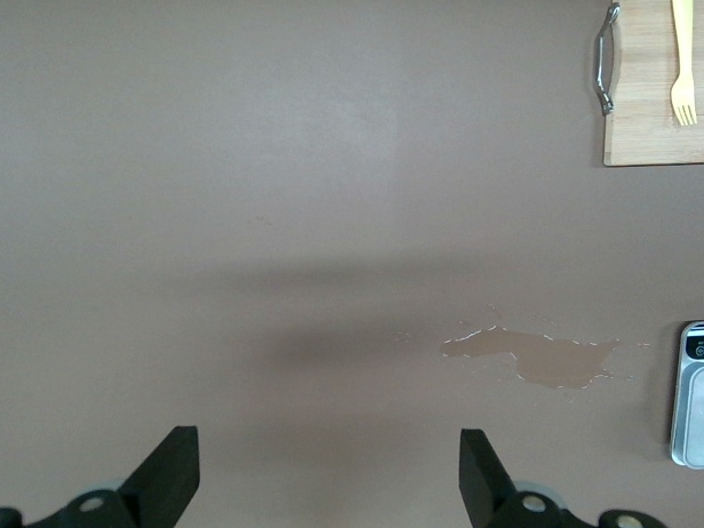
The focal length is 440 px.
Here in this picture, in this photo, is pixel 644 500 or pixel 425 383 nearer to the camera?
pixel 425 383

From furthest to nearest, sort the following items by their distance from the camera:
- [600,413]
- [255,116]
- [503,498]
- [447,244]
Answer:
[600,413] → [447,244] → [255,116] → [503,498]

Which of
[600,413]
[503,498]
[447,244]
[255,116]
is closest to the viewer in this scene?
[503,498]

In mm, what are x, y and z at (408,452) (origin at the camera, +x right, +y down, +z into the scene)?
(76, 254, 591)

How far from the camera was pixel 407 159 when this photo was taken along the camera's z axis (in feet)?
1.712

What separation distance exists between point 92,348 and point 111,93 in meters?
0.306

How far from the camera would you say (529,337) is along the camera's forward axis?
1.859 feet

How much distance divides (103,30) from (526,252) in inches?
21.54

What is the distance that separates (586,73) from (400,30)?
222 millimetres

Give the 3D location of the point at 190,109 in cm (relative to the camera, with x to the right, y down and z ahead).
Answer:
(-18.3, -17.6, 50.6)

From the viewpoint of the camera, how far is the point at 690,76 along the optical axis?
19.55 inches

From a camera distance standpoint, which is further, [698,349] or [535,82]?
[698,349]

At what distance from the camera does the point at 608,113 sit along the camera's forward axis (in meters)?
0.513

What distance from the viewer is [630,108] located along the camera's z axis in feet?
1.672

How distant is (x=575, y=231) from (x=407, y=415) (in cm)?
31.8

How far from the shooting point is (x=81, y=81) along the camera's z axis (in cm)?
49.7

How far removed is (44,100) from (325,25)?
0.325 m

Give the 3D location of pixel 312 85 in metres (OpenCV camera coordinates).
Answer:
(-0.045, -0.202, 0.504)

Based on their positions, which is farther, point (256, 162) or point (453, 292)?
point (453, 292)

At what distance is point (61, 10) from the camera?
19.06 inches

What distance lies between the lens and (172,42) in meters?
0.492

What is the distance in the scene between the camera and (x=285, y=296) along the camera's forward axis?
548 mm

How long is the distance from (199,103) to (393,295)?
31.9 centimetres
